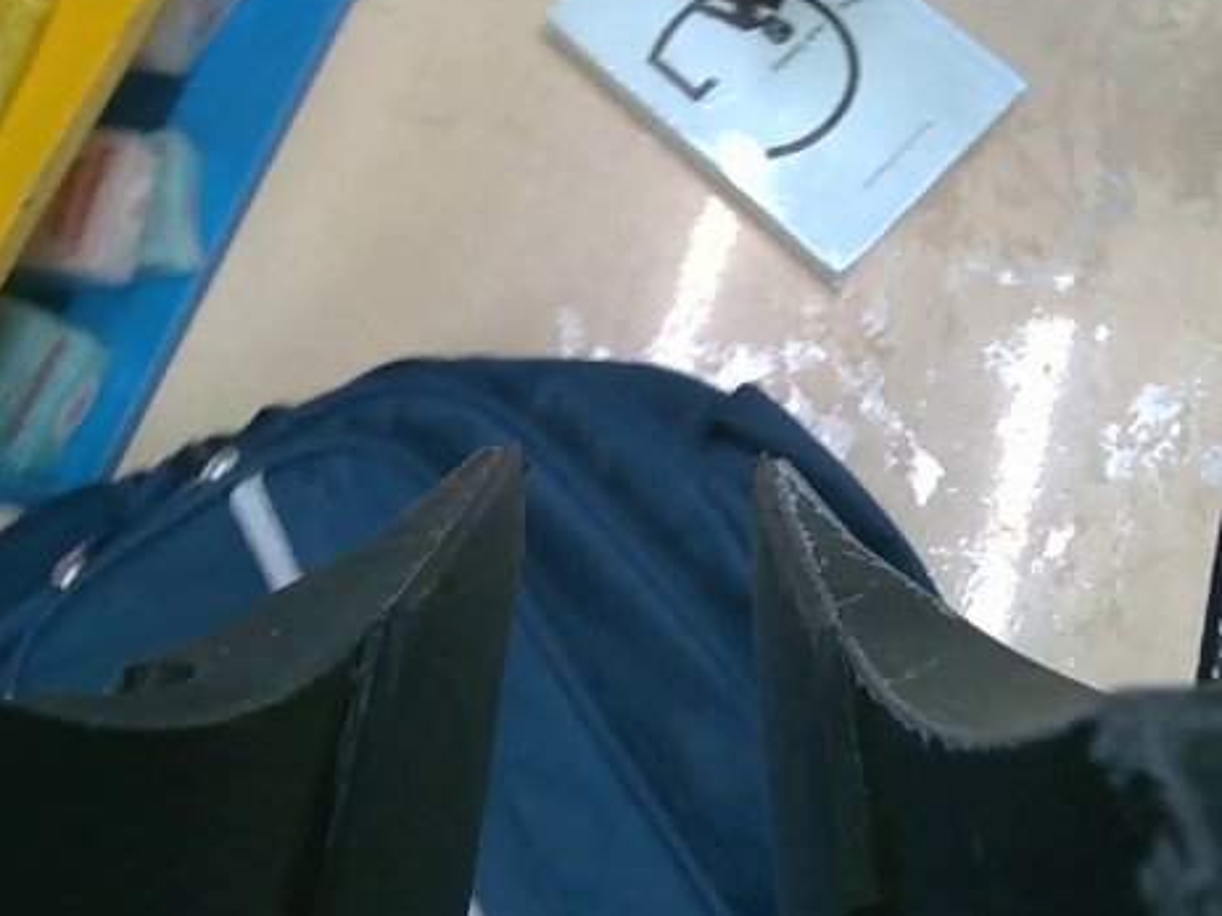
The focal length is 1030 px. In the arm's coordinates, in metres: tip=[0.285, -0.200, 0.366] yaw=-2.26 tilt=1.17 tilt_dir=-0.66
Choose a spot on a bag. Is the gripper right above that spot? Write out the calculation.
Bag: at (489, 576)
Spot straight below the gripper: (714, 602)
Offset right in the image ≈ -0.014 m
Offset up in the image ≈ -0.015 m, after correcting for the viewing angle (in raw pixels, the point is above the landing spot)
Image right, in the arm's axes = (cos(yaw), sin(yaw)) = (cos(-2.26), sin(-2.26)) = (-0.636, -0.772)
Image up, in the arm's axes = (-sin(yaw), cos(yaw)) = (0.772, -0.636)
Move = offset right × image right + offset up × image up = -0.014 × (-0.636, -0.772) + (-0.015) × (0.772, -0.636) = (-0.003, 0.020) m
New position = tip + move = (0.285, -0.200) + (-0.003, 0.020) = (0.282, -0.180) m
Length of the move = √((-0.003)² + 0.020²) = 0.02022 m
Lined up (within 0.02 m)? 0.02022 ≥ 0.02, so no
